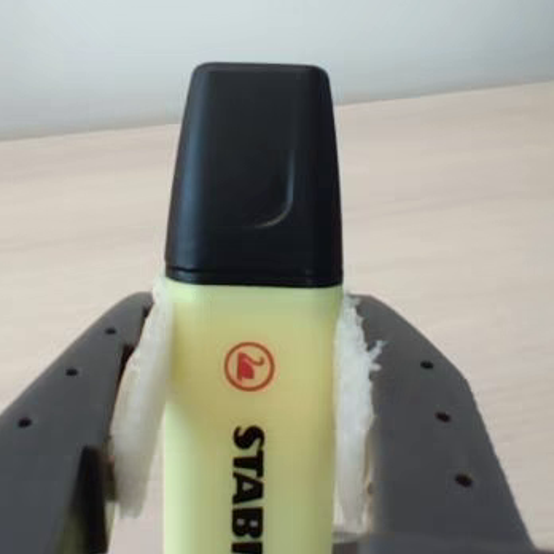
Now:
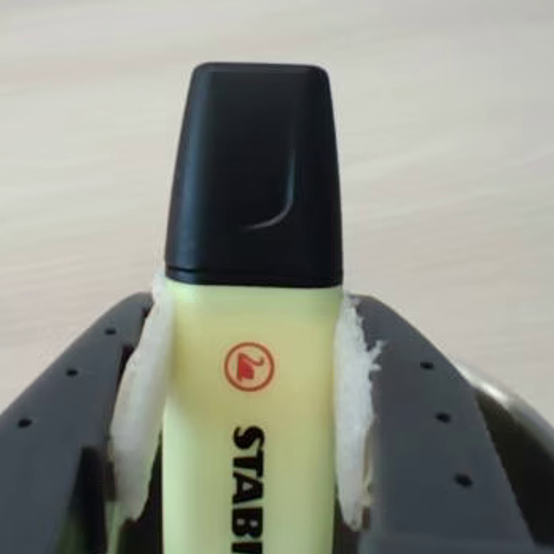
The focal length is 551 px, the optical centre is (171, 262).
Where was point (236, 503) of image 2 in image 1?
moved
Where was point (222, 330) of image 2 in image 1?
moved
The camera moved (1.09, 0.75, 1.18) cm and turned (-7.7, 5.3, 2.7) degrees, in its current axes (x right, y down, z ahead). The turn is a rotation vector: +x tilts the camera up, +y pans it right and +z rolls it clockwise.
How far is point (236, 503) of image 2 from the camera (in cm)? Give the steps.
Match in image 1: it moved, so can't triangulate
Depth ~ 11.0 cm
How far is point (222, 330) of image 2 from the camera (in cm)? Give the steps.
Match in image 1: it moved, so can't triangulate
Depth ~ 10.6 cm
